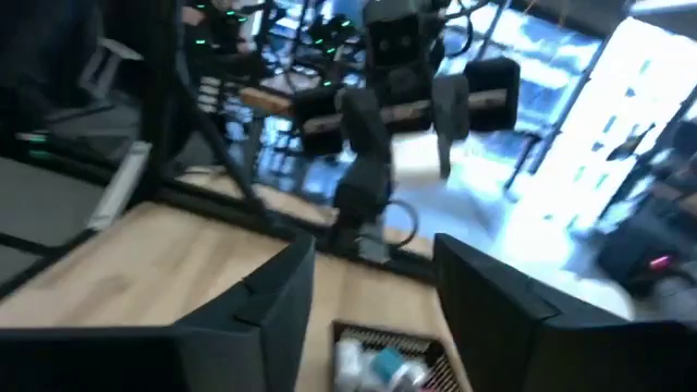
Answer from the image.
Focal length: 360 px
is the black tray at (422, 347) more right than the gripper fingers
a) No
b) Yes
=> b
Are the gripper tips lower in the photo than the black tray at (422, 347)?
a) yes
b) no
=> b
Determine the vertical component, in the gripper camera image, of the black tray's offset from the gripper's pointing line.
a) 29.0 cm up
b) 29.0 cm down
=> b
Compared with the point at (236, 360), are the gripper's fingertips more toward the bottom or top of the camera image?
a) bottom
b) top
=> b
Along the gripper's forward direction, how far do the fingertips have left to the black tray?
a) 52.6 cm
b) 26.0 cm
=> b
